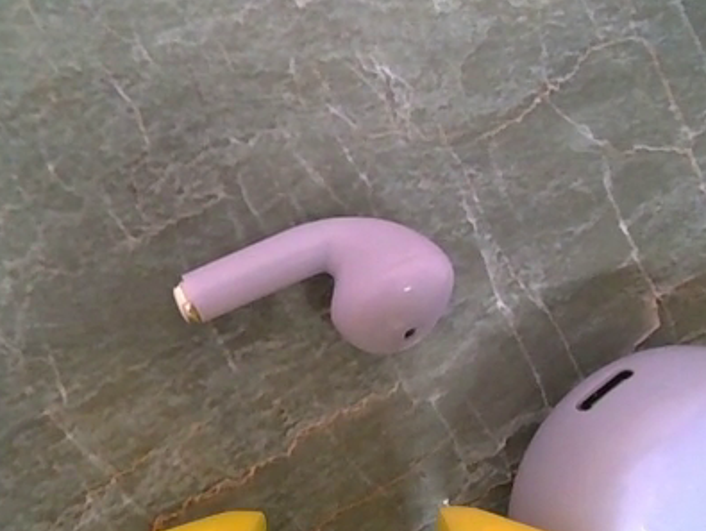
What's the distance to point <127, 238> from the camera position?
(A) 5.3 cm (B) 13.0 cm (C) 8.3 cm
(C)
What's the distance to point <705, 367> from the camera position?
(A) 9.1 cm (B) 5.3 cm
(A)
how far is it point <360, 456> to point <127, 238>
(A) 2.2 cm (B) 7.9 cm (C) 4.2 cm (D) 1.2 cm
(C)
